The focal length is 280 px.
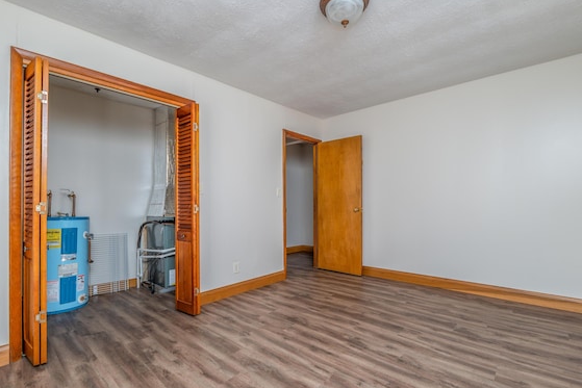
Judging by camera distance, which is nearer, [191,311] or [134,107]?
[191,311]

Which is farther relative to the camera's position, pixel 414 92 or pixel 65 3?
pixel 414 92

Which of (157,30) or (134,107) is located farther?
(134,107)

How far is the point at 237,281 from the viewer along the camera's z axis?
332 cm

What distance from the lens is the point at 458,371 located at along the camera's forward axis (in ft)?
5.49

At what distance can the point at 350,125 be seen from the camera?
442cm

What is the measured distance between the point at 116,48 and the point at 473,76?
369 centimetres

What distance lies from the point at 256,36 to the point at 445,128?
8.36ft

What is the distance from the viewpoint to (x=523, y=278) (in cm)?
287

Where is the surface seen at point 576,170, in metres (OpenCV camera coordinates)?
(2.83, -0.23, 2.66)

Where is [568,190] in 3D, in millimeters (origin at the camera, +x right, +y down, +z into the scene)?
(2792, -29, 2690)

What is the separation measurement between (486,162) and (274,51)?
268 centimetres

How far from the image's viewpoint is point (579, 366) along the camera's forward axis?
5.57 feet

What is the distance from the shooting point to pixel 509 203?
9.85 feet

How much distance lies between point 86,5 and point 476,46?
125 inches

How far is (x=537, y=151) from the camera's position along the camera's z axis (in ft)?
9.41

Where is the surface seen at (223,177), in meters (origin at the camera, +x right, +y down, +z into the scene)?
(-0.79, -0.19, 3.27)

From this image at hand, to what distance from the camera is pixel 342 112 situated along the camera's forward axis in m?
4.46

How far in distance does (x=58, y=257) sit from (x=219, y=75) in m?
2.51

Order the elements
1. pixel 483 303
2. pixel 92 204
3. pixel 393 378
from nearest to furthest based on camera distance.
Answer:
pixel 393 378
pixel 483 303
pixel 92 204

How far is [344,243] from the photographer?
4.21m

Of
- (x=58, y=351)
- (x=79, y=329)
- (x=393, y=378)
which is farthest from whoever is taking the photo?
(x=79, y=329)

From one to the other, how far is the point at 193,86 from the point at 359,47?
1.78 metres
